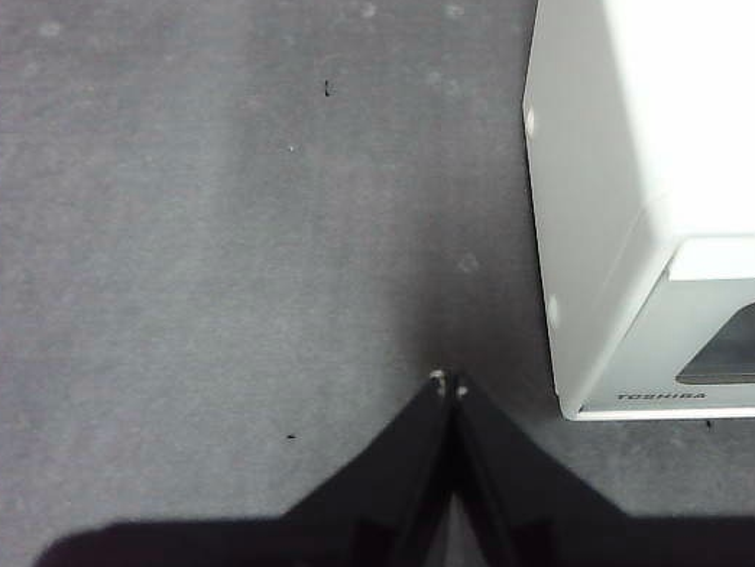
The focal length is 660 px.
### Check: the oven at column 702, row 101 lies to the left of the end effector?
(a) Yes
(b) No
(b) No

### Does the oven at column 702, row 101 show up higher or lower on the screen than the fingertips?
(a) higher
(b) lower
(a) higher

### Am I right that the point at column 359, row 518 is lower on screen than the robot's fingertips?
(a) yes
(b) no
(a) yes

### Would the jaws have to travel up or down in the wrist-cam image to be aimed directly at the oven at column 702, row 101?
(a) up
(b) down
(a) up

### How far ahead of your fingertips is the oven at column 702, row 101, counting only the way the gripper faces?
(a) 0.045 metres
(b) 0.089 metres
(b) 0.089 metres

